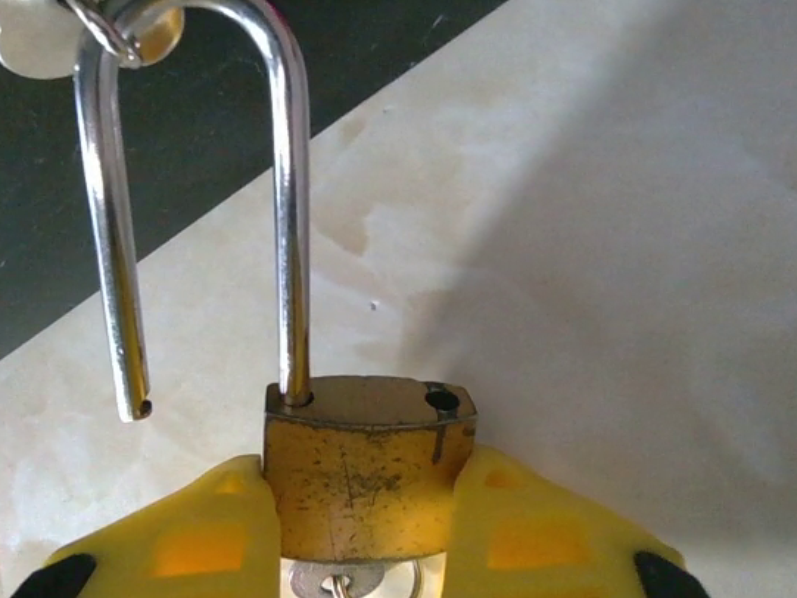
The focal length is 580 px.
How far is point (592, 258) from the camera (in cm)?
8.9
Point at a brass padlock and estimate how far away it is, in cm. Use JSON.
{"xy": [361, 463], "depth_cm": 8.1}
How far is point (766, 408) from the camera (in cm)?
7.9
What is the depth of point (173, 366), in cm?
11.9
